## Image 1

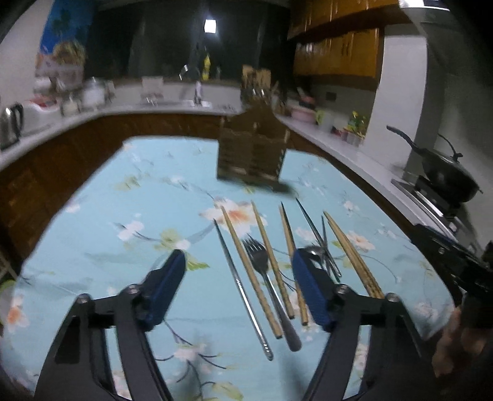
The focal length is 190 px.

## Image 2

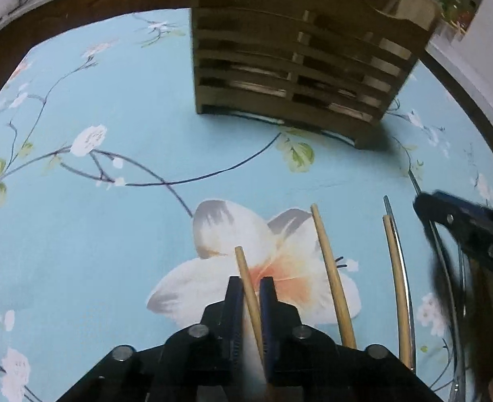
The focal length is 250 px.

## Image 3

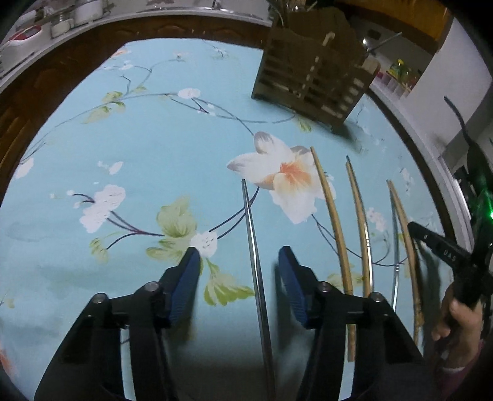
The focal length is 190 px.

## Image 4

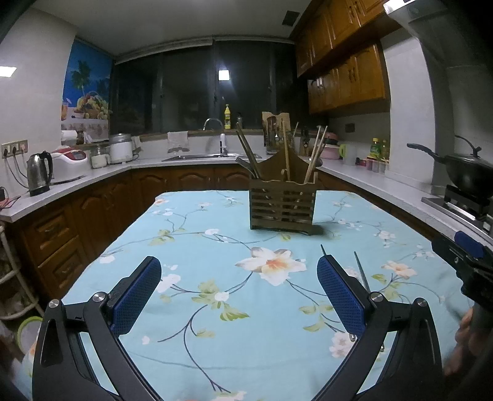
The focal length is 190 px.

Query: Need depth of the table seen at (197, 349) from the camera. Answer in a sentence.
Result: It's 0.154 metres away.
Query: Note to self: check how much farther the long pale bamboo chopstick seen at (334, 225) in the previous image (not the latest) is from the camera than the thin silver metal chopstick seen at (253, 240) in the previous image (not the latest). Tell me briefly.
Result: Around 0.024 metres, I think.
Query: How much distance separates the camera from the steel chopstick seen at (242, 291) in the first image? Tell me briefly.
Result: 0.206 metres.
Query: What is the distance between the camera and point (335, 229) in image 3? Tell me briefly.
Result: Close to 0.162 metres.
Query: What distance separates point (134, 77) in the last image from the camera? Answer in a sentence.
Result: Its depth is about 1.739 metres.
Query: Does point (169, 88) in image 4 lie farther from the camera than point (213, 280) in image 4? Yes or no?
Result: yes
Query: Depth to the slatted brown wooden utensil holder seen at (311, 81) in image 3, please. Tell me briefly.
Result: 0.198 metres, roughly.
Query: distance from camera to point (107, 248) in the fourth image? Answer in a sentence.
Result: It's 0.322 metres away.
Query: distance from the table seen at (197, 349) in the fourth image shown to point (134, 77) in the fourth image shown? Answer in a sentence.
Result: That's roughly 2.648 metres.
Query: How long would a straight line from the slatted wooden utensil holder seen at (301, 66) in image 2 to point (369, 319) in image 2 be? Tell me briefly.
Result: 0.161 metres
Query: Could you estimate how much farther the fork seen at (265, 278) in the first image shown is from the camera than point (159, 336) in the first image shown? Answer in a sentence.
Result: My estimate is 0.086 metres.
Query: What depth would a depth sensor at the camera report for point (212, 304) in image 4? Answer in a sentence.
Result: It's about 0.219 metres away.
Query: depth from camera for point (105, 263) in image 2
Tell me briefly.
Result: Roughly 0.119 metres.
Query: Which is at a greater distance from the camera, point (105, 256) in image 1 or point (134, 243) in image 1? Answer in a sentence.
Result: Point (134, 243) in image 1 is further.
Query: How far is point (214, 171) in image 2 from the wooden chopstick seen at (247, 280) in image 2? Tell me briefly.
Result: 0.071 metres
